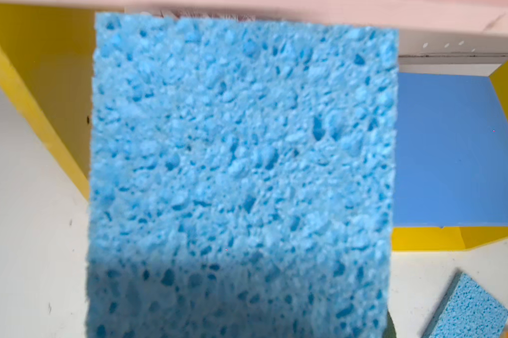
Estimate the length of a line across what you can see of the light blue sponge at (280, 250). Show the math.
True span ≈ 7.1 cm
Edge pixels: (90, 243), (389, 254)
Span in the image = √((389 - 90)² + (254 - 243)²) = 299 px
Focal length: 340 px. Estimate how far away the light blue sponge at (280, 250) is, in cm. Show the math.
Depth = focal length · true span / span in the image = 340 · 7.1 / 299 = 8.1 cm
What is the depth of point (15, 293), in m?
0.436
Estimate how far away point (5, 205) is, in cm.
48.0
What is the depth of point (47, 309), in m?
0.433
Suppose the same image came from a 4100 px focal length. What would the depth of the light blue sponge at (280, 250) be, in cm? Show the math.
Depth = focal length · true span / span in the image = 4100 · 7.1 / 299 = 97.4 cm
